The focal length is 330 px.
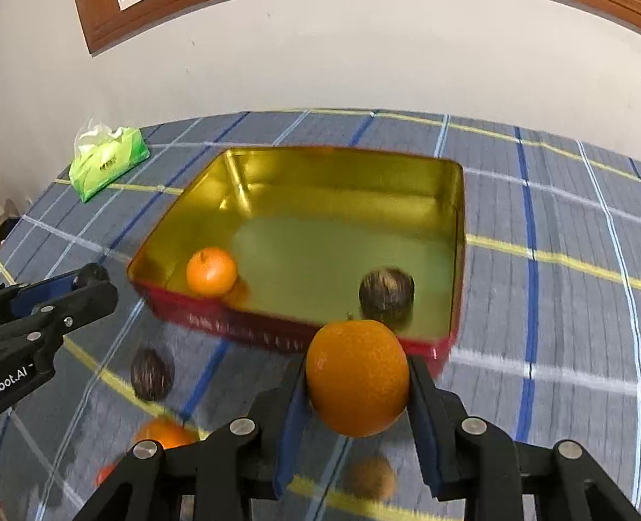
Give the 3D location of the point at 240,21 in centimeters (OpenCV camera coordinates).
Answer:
(-17.0, -47.1, 51.4)

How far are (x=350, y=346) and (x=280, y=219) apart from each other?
0.224m

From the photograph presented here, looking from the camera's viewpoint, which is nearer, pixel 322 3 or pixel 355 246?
pixel 355 246

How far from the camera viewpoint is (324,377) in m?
0.098

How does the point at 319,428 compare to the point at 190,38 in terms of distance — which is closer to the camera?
the point at 319,428

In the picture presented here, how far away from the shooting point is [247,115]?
507mm

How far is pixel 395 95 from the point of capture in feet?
1.790

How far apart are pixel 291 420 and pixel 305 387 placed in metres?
0.023

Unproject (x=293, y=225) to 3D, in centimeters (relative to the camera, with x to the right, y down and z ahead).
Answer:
(-2.5, -3.2, 30.1)

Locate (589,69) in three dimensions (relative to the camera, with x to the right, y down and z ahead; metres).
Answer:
(0.444, -0.344, 0.352)

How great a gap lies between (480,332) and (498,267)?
0.066m

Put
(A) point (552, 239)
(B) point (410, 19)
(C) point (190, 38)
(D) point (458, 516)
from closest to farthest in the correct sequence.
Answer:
(D) point (458, 516), (A) point (552, 239), (B) point (410, 19), (C) point (190, 38)

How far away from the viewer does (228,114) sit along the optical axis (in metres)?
0.527

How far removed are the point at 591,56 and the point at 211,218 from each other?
636 millimetres

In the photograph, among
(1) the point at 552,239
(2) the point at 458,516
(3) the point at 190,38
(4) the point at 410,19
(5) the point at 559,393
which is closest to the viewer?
(2) the point at 458,516

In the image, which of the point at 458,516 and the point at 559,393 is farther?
the point at 559,393

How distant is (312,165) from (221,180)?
0.328ft

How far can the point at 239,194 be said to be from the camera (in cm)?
34.9

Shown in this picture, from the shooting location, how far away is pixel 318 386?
9.9 centimetres

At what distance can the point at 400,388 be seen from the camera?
96mm

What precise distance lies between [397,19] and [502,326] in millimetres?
513

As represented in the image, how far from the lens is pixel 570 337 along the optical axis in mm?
186

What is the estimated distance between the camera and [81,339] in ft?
0.826
